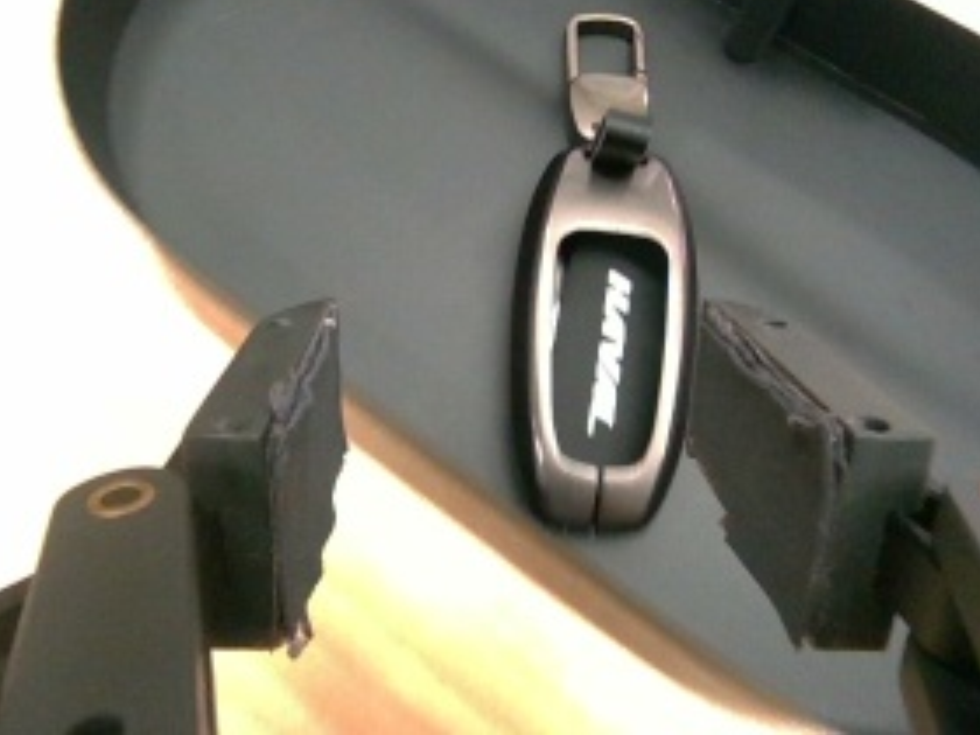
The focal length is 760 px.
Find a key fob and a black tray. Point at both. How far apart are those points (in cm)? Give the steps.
Key fob: pixel (607, 285), depth: about 17.7 cm
Black tray: pixel (309, 47), depth: about 21.1 cm
Difference in the image plane: about 10.1 cm
Depth difference = 21.1 - 17.7 = 3.4 cm
Total distance = sqrt(difference in the image plane^2 + depth difference^2) = sqrt(10.1^2 + 3.4^2) = 10.7 cm
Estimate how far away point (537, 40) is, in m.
0.21
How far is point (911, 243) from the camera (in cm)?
19.3
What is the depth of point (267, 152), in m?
0.20
